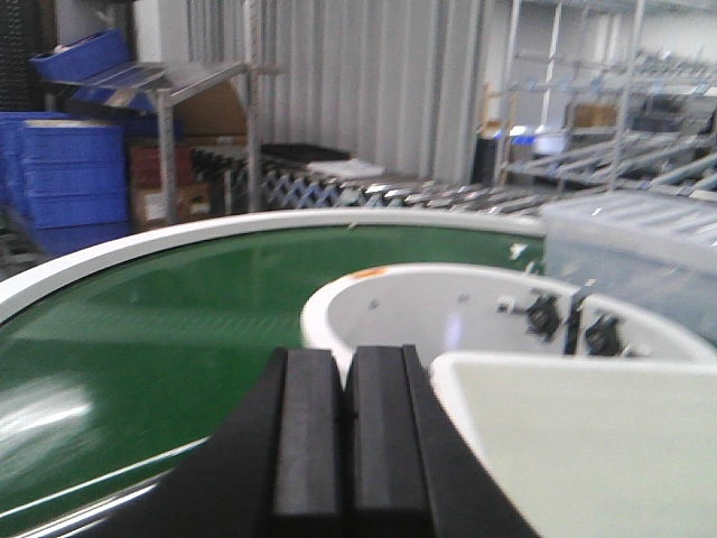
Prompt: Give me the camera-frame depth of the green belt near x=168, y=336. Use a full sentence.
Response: The distance from the camera to the green belt near x=168, y=336 is 91.7 cm.

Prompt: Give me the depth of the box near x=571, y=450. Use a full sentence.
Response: The distance from the camera to the box near x=571, y=450 is 40.7 cm.

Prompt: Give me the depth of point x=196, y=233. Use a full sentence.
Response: The distance from the camera to point x=196, y=233 is 144.2 cm.

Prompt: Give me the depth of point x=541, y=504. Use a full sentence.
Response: The distance from the camera to point x=541, y=504 is 42.1 cm.

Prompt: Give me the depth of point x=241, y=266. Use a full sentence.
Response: The distance from the camera to point x=241, y=266 is 126.8 cm.

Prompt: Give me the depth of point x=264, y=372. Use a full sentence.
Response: The distance from the camera to point x=264, y=372 is 11.3 cm.

